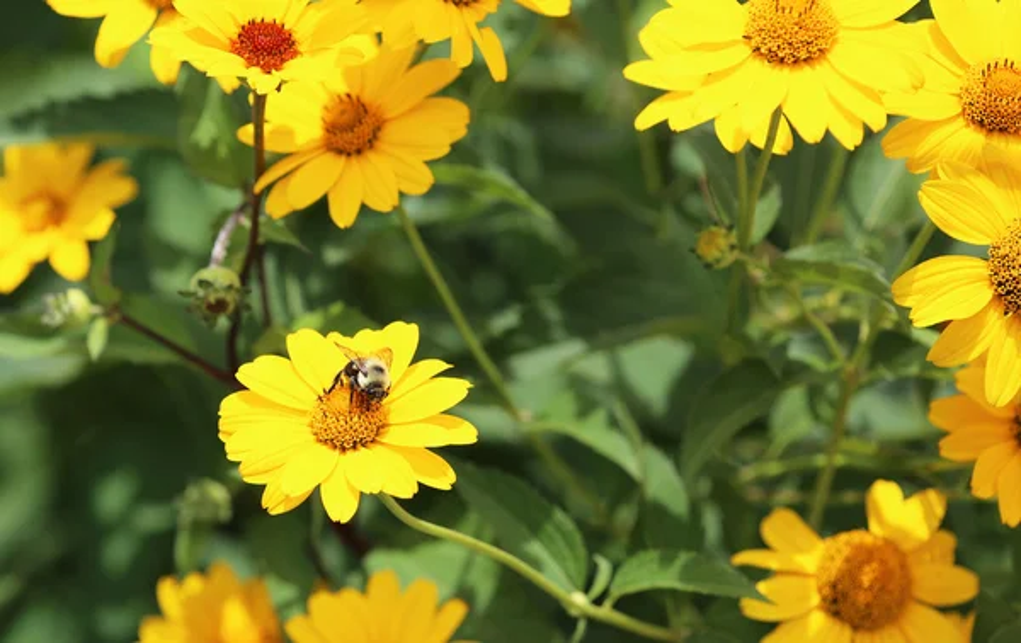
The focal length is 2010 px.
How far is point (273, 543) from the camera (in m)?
0.584
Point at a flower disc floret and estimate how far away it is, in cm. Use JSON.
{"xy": [863, 580], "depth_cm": 49.2}
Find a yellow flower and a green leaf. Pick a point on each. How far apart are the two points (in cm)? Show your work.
Yellow flower: pixel (342, 424), depth ≈ 45.9 cm
Green leaf: pixel (679, 575), depth ≈ 49.1 cm
Offset across the image ≈ 8.9 cm
Depth offset = 49.1 - 45.9 = 3.2 cm
Total distance = √(offset across the image² + depth offset²) = √(8.9² + 3.2²) = 9.5 cm
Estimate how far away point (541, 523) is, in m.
0.519
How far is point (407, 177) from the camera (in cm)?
49.1
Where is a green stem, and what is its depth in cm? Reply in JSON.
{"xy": [492, 366], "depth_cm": 54.4}
